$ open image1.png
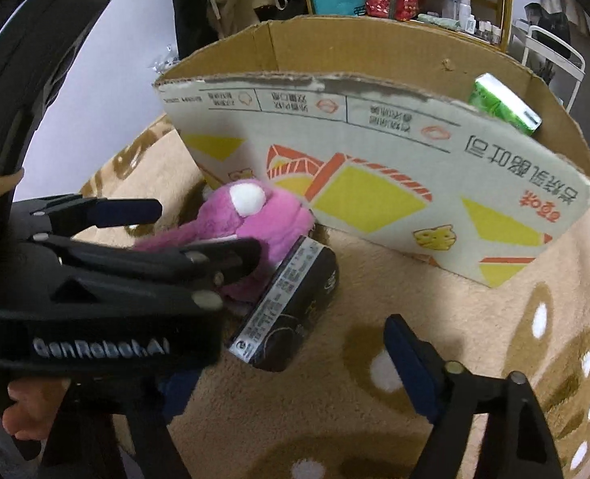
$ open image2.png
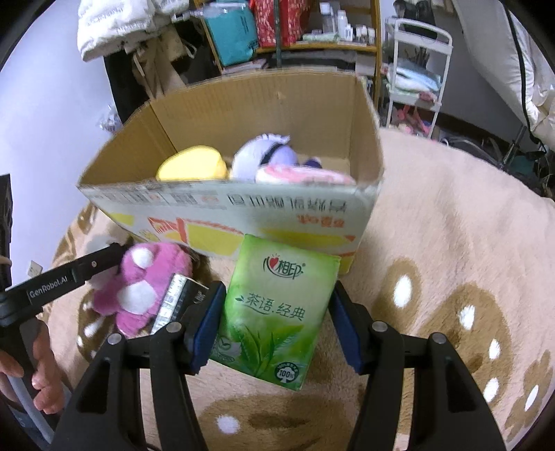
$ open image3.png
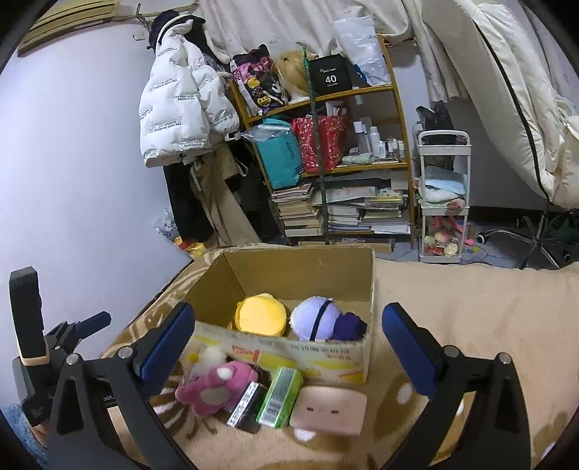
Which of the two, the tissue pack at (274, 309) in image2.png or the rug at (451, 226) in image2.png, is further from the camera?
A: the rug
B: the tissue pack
A

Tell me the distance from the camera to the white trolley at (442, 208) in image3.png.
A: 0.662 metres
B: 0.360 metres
A

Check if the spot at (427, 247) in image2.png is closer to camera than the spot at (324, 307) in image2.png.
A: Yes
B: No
B

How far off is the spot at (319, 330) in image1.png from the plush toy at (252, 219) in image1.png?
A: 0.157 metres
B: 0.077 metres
B

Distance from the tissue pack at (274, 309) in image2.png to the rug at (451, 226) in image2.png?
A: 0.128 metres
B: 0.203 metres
B

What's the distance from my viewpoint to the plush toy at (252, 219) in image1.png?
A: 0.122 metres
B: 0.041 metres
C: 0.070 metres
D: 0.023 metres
A

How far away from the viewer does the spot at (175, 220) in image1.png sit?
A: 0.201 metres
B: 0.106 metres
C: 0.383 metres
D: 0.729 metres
A

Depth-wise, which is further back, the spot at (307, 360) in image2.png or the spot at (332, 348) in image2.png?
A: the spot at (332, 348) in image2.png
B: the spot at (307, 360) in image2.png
A

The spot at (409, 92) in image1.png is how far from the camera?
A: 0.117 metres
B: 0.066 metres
B

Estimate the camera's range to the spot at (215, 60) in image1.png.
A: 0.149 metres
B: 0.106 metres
A

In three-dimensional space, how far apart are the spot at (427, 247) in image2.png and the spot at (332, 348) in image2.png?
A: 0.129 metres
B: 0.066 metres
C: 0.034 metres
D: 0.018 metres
A

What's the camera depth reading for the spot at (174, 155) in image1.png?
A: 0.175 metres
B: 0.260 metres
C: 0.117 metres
B

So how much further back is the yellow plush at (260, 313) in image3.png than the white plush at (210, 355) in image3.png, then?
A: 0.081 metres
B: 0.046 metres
B

